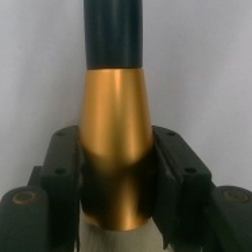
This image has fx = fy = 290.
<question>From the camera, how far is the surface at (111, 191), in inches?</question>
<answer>Roughly 3 in</answer>
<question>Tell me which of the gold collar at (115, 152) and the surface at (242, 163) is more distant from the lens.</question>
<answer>The surface at (242, 163)</answer>
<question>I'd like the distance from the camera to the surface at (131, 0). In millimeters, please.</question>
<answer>Roughly 74 mm</answer>
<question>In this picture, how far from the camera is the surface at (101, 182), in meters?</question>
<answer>Roughly 0.08 m</answer>
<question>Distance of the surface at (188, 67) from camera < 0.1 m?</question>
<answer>No</answer>
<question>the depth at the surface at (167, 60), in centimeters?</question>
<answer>Roughly 12 cm</answer>
